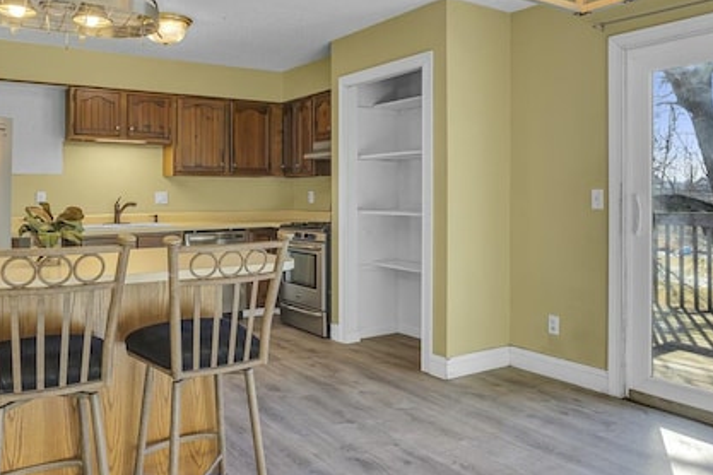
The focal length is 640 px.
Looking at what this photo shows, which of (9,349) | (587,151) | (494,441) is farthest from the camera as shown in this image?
(587,151)

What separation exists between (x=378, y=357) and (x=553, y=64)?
7.69 feet

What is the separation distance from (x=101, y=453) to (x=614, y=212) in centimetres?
307

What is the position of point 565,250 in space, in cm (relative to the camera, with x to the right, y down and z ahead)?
(131, 8, 416)

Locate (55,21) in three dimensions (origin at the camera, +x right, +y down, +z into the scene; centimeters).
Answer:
(-125, -90, 253)

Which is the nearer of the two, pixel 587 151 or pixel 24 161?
pixel 587 151

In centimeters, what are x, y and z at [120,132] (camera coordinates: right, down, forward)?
(-209, -93, 547)

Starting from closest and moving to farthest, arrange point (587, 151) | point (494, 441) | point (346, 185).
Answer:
point (494, 441)
point (587, 151)
point (346, 185)

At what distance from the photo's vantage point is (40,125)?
5.29 metres

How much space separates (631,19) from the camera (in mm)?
3691

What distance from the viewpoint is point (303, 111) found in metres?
6.00

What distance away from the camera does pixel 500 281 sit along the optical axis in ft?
14.7

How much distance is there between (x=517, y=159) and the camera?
443 cm

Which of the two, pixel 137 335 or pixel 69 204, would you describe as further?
pixel 69 204

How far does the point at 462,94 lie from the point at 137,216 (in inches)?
129

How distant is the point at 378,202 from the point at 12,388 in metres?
3.73

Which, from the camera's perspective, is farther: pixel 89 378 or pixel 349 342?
pixel 349 342

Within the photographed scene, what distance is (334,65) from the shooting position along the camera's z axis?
16.8ft

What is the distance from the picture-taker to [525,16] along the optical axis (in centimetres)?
430

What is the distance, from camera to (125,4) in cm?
230

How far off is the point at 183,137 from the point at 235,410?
3.14 metres

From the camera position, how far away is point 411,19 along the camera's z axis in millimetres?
4357

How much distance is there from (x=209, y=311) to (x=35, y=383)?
985mm
